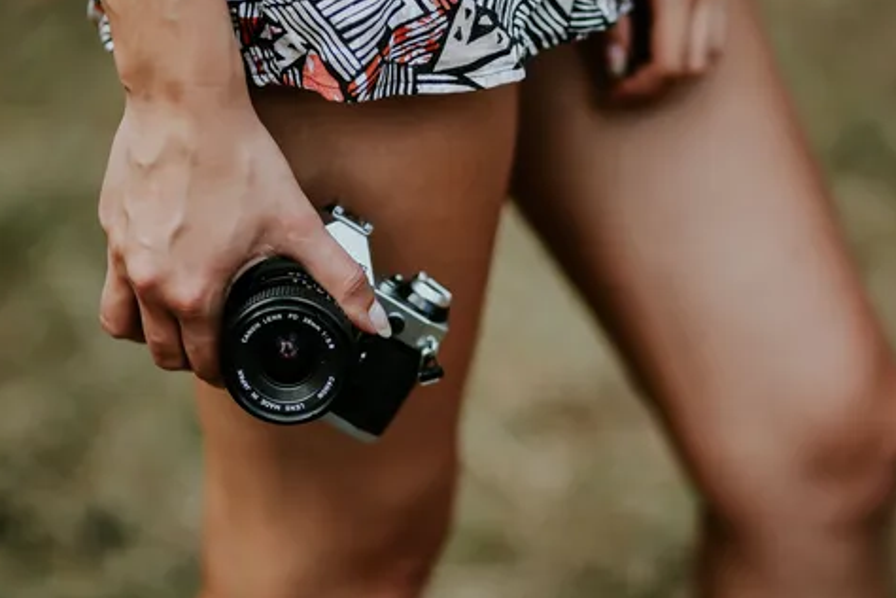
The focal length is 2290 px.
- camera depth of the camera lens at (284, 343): 104 centimeters
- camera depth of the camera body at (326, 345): 105 centimeters
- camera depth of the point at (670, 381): 123 centimeters
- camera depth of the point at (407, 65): 104 centimeters
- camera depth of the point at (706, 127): 121 centimeters
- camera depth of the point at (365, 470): 115 centimeters
